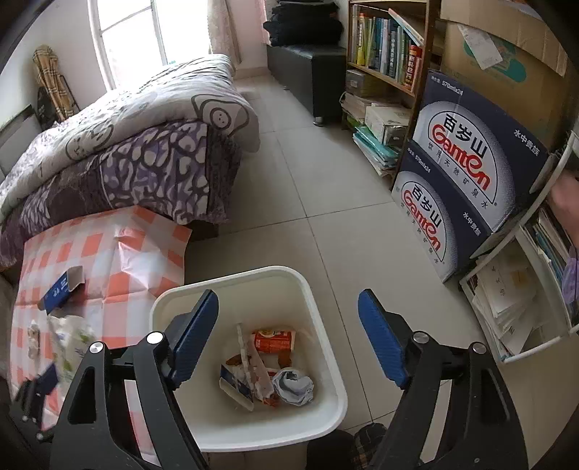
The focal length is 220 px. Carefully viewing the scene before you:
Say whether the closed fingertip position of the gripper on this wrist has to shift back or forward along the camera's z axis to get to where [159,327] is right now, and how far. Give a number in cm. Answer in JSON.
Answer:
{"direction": "forward", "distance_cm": 12.4}

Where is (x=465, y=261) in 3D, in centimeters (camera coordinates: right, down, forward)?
(44.3, 6.2, 43.0)

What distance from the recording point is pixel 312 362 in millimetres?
369

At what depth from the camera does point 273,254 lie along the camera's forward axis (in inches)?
24.23

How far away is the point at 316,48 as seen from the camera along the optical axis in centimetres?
87.6

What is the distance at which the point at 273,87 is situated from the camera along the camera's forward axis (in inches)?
60.10

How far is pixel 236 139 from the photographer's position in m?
0.488

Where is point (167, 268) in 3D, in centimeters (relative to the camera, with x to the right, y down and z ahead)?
(-21.1, 5.5, 34.2)

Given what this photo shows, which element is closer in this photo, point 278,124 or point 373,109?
point 373,109

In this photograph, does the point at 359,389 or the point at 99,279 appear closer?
the point at 99,279

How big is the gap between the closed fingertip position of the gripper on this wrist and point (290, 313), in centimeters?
26.0

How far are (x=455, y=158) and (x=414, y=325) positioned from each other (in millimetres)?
427

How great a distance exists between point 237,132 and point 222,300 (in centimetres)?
39.0

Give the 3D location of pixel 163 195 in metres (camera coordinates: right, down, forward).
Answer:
(-0.262, -0.086, 0.406)

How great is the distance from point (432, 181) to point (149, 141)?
0.693 m

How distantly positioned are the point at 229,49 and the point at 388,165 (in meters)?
1.958

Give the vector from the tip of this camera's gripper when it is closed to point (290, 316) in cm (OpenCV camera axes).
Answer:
(0.1, 10.6, 25.4)

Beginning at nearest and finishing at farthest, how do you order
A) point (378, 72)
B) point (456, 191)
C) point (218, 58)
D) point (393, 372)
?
1. point (393, 372)
2. point (456, 191)
3. point (378, 72)
4. point (218, 58)

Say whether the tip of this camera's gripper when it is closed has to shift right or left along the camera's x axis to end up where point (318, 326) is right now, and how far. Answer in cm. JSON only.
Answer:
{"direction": "right", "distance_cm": 3.3}

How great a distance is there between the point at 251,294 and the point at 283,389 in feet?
0.669

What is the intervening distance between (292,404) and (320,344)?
201mm

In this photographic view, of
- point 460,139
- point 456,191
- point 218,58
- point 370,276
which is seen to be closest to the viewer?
point 460,139

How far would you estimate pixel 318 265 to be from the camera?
59.0 centimetres

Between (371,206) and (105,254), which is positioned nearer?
(105,254)

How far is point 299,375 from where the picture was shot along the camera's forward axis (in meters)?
0.343

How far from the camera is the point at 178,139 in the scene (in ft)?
1.275

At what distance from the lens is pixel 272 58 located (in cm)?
146.6
